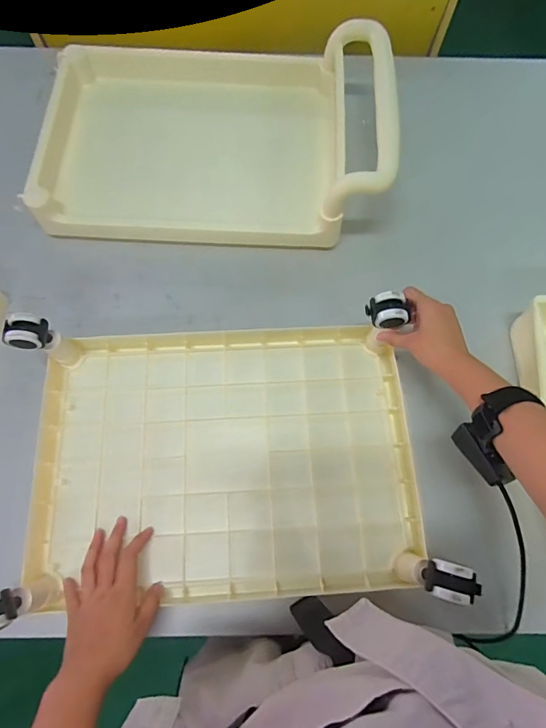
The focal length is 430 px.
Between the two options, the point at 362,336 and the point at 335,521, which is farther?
the point at 362,336

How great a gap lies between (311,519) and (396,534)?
0.108 m

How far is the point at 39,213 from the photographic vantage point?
0.638 meters

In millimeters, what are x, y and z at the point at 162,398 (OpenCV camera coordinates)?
(-153, 48, 588)

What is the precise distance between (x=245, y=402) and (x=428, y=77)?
2.701 ft

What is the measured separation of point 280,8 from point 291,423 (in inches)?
33.03

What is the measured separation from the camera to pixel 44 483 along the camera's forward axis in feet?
1.798

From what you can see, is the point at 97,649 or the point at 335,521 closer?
the point at 97,649

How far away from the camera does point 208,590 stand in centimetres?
51.8

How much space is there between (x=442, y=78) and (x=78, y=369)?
930 mm

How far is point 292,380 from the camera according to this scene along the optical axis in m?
0.587

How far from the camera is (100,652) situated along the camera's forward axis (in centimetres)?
41.2

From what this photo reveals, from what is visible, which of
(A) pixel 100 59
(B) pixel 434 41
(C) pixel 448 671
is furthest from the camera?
(B) pixel 434 41

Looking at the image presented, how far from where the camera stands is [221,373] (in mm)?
599

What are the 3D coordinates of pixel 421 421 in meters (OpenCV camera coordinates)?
(0.216, 0.084, 0.621)

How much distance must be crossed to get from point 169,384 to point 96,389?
9.9cm

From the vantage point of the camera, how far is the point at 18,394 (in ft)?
1.995

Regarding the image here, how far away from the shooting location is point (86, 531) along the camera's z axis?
0.530m

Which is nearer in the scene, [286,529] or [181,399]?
[286,529]

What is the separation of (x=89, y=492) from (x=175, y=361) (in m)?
0.203

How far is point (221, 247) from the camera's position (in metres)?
0.663

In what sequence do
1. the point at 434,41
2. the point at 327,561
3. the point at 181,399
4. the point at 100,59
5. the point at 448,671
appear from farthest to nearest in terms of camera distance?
1. the point at 434,41
2. the point at 100,59
3. the point at 181,399
4. the point at 327,561
5. the point at 448,671

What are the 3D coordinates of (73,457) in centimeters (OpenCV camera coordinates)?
(-26.1, 12.3, 56.0)
